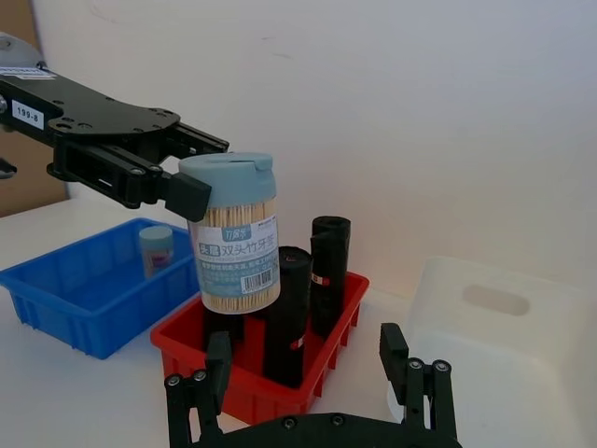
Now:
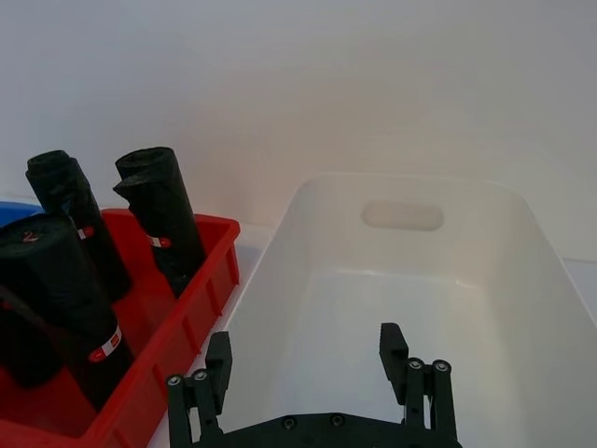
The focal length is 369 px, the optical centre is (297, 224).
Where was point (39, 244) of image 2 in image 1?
[296, 264]
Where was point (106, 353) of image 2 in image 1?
[298, 345]
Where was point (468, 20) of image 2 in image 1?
[563, 173]
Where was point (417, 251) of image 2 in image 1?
[503, 330]
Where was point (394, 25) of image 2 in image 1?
[508, 166]
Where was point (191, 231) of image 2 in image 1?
[343, 278]
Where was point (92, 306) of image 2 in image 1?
[305, 311]
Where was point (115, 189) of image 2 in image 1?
[311, 239]
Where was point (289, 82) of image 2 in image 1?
[421, 188]
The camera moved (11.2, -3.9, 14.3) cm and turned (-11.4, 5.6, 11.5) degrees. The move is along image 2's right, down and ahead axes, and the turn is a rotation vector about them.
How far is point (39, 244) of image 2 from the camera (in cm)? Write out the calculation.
In image 1: (296, 264)
Lens distortion: small
Corrected for the turn = (296, 264) rotated by (11.4, -5.6, -11.5) degrees = (261, 194)
Disparity in x = 261 - 39 = 222 px
Pixels from centre = 261 - 297 = -36 px
Depth = (focal length * move right - pixels from centre * move ahead) / disparity = (369 * 11.2 - (-36) * 14.3) / 222 = (4132.8 - (-514.8)) / 222 = 4647.6 / 222 = 20.9 cm
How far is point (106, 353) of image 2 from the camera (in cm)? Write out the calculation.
In image 1: (298, 345)
Lens distortion: small
Corrected for the turn = (298, 345) rotated by (11.4, -5.6, -11.5) degrees = (279, 269)
Disparity in x = 279 - 106 = 173 px
Pixels from centre = 279 - 297 = -18 px
Depth = (focal length * move right - pixels from centre * move ahead) / disparity = (369 * 11.2 - (-18) * 14.3) / 173 = (4132.8 - (-257.4)) / 173 = 4390.2 / 173 = 25.4 cm
